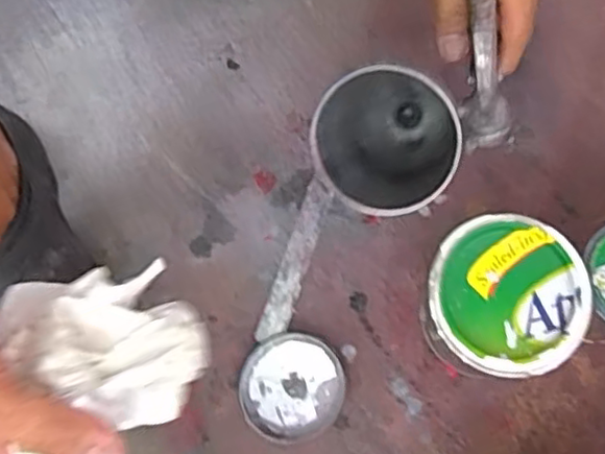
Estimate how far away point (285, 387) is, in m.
0.51
